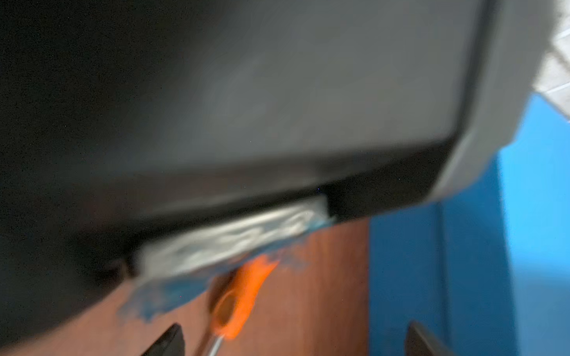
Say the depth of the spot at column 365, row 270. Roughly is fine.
25 centimeters.
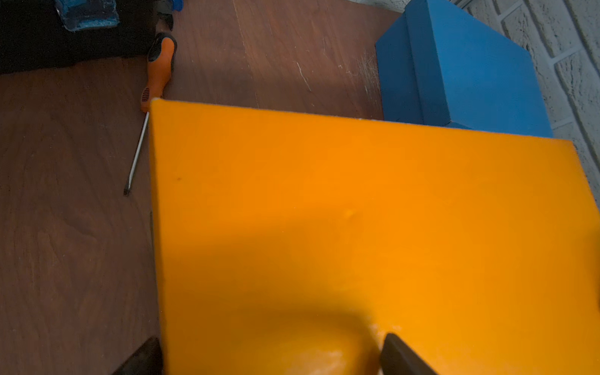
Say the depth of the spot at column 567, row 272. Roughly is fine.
17 centimeters.
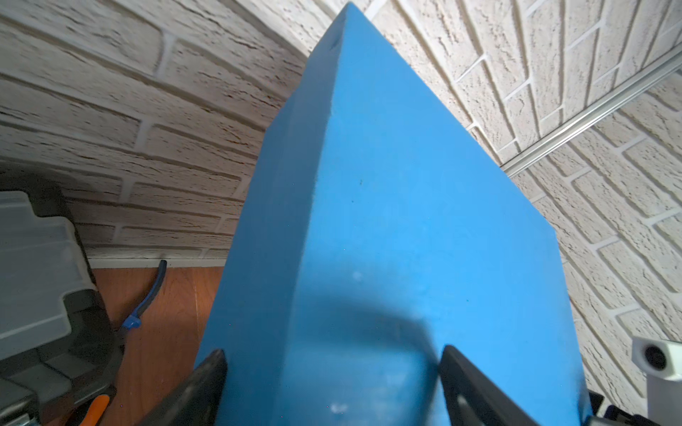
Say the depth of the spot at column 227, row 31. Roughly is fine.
21 centimeters.
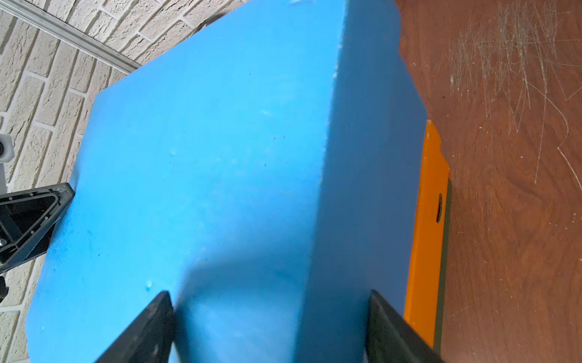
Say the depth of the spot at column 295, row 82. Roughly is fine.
8 centimeters.
